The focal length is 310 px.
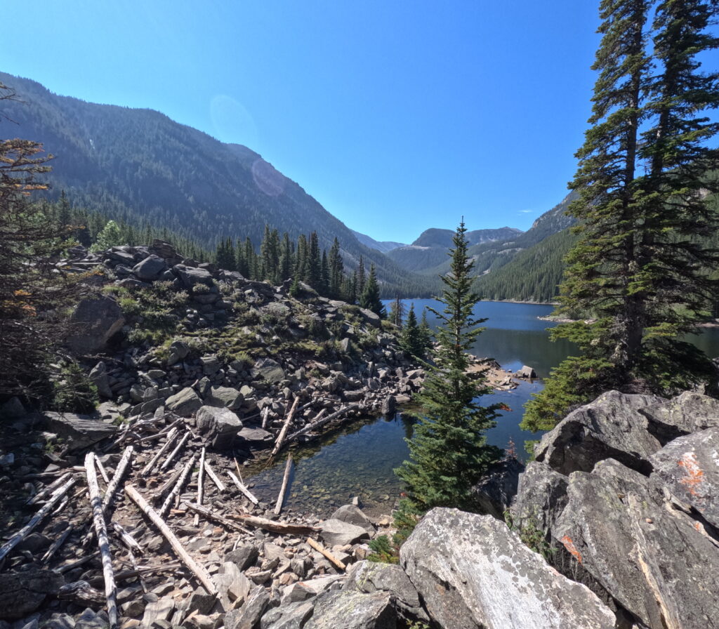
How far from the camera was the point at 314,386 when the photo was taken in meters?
28.2

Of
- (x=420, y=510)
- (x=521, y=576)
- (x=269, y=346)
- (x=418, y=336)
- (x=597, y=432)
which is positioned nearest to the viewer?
(x=521, y=576)

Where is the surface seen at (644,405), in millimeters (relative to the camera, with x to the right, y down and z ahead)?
(7953, 2533, 8508)

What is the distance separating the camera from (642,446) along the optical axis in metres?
7.73

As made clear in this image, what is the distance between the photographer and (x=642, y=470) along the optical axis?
7.46 m

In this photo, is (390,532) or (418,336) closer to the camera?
(390,532)

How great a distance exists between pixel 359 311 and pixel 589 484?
49.2m

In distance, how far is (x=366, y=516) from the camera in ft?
46.0

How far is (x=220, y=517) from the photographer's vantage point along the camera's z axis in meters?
12.3

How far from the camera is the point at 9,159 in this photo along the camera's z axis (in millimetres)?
9195

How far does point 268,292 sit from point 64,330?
3336 cm

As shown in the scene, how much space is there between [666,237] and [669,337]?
361 centimetres

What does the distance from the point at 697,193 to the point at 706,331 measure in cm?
8430

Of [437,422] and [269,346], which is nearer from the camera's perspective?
[437,422]

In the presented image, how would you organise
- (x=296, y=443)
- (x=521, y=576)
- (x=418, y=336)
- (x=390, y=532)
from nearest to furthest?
(x=521, y=576), (x=390, y=532), (x=296, y=443), (x=418, y=336)

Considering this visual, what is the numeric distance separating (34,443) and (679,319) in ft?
84.6

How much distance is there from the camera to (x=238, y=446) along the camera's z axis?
18766mm

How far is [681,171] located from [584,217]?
2881 mm

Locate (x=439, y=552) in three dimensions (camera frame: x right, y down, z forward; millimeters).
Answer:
(1512, 4470, 5742)

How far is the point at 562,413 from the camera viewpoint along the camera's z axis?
11.6 meters

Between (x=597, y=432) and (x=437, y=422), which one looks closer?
(x=597, y=432)

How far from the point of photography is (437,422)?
1003 cm

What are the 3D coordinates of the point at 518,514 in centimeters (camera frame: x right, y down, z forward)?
(361, 455, 693)
